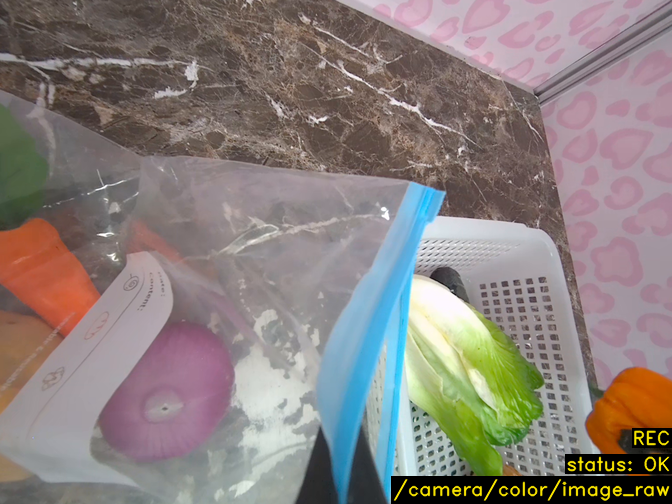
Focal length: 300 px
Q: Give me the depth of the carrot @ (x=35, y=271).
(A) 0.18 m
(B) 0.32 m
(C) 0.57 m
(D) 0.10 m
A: A
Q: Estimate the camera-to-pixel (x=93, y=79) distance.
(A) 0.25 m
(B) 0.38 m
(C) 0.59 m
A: A
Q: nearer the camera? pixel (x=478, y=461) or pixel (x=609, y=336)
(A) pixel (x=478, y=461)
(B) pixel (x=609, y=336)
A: A
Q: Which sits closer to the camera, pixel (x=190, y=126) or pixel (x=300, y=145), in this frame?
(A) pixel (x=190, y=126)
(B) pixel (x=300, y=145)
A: A
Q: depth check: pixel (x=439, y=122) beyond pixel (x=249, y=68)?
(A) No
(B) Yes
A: B
